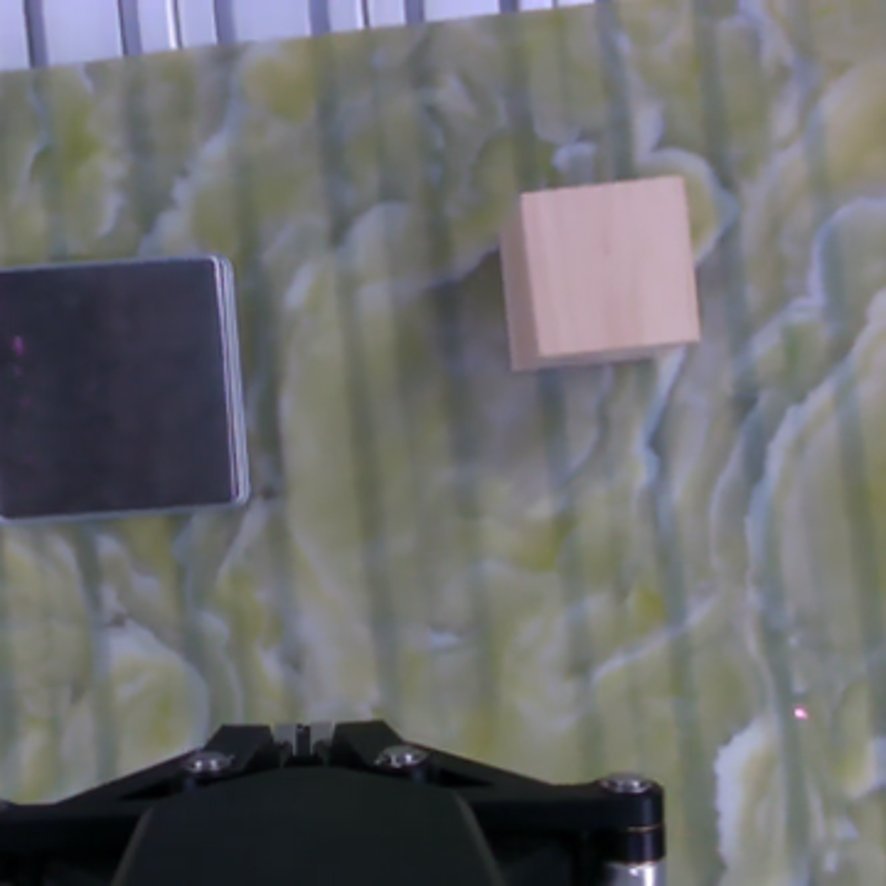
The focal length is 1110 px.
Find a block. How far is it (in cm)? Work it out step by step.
Position in the image: (594, 242)
Opposite edges: (588, 185), (608, 359)
Apparent size = sqrt((608 - 588)^2 + (359 - 185)^2) = 175 px
Real size: about 6.4 cm
Depth = focal length * real size / apparent size = 1110 * 6.4 / 175 = 40.6 cm
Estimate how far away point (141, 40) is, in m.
0.470
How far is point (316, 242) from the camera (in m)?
0.466
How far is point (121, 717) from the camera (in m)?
0.462
